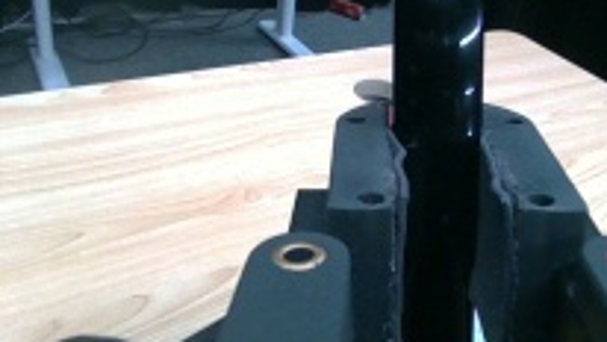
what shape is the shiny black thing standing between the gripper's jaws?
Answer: a cylinder, like a tube
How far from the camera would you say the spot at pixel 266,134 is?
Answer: 19.2in
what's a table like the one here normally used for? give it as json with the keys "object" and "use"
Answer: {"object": "table", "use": "putting things on or working at"}
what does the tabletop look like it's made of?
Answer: light wood or wood-look laminate
